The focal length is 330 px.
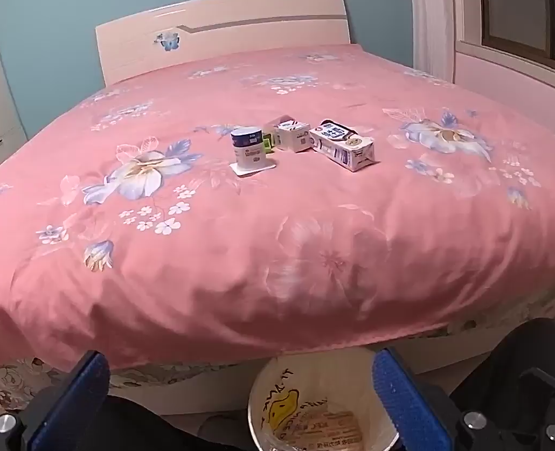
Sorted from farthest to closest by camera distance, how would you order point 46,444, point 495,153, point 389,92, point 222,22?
point 222,22
point 389,92
point 495,153
point 46,444

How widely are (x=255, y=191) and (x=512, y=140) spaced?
62.2 cm

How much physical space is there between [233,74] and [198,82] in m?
0.18

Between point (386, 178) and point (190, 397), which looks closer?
point (386, 178)

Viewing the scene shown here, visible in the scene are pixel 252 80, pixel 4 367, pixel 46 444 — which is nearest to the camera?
pixel 46 444

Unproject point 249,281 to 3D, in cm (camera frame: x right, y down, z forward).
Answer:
(-3.1, 6.2, 36.3)

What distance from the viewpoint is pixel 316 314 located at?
1.246 feet

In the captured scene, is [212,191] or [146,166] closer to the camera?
[212,191]

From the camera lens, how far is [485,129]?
2.163ft

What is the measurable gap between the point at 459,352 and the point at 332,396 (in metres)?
0.35

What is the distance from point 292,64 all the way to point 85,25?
160.1cm

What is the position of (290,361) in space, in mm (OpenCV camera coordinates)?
(25, 235, 540)

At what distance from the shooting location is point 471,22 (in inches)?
63.23

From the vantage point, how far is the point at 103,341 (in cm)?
34.5

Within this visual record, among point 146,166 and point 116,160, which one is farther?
point 116,160

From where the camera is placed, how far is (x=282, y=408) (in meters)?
0.58

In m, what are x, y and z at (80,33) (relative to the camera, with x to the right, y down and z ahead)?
(-1.379, -1.469, 1.807)

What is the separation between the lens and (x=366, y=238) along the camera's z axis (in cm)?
38.2

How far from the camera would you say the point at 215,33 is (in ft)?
6.61

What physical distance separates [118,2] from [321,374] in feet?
8.27

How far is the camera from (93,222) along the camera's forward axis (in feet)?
1.44

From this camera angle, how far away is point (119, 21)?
1.82m

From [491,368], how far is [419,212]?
0.769 feet
